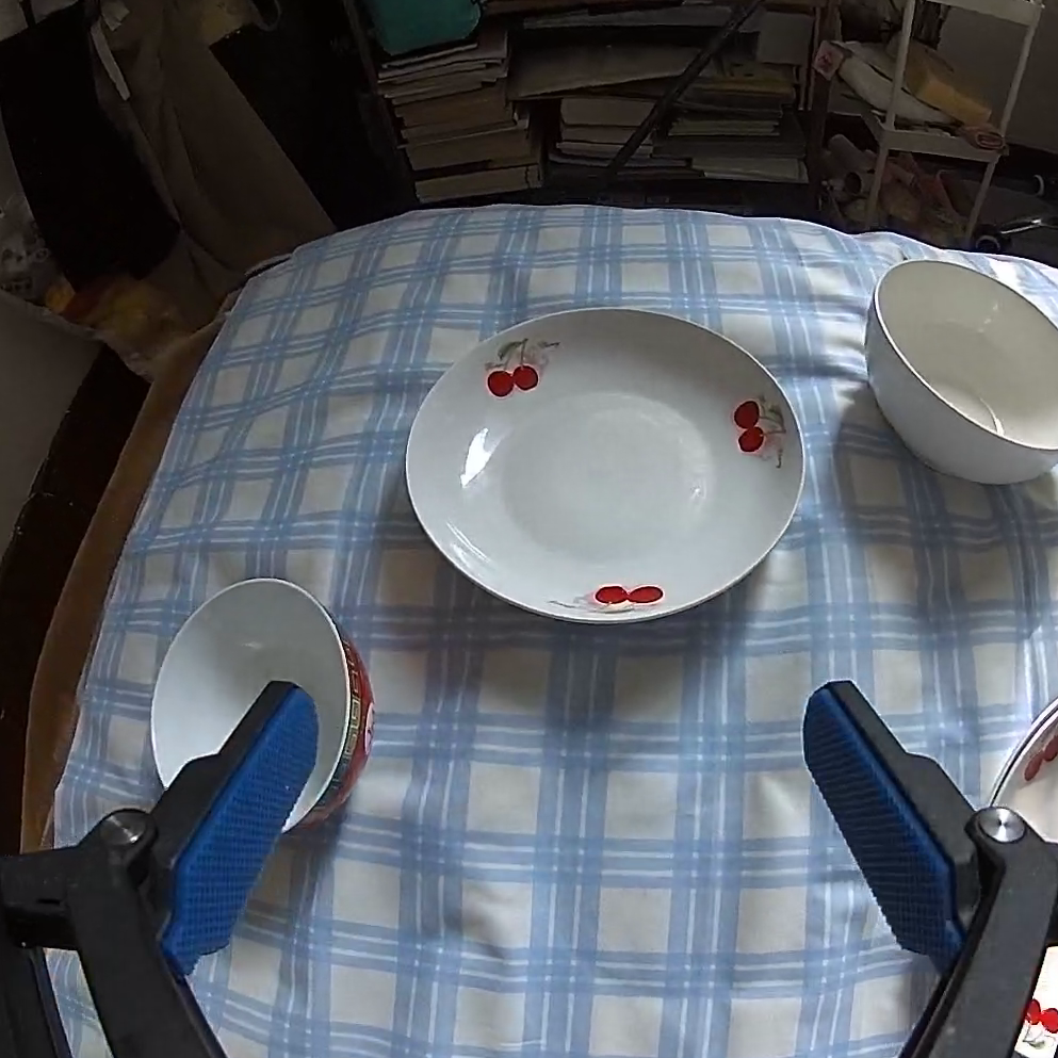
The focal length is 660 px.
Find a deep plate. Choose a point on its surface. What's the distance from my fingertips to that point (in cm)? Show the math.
Where the fingertips would meet: pixel (561, 680), depth: about 13.1 cm
Deep plate: pixel (603, 466), depth: about 33.0 cm
Ahead = object depth - fingertip depth = 33.0 - 13.1 = 19.9 cm
Right of the fingertips: about 2.1 cm
Down from the fingertips: about -5.6 cm
Total distance = sqrt(ahead^2 + right^2 + down^2) = sqrt(19.9^2 + 2.1^2 + (-5.6)^2) = 20.8 cm
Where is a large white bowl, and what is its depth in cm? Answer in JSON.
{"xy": [976, 379], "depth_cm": 32.3}
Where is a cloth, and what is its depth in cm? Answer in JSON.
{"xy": [585, 937], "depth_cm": 23.0}
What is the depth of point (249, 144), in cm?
77.9
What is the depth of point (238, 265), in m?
0.931
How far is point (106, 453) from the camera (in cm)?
98.8
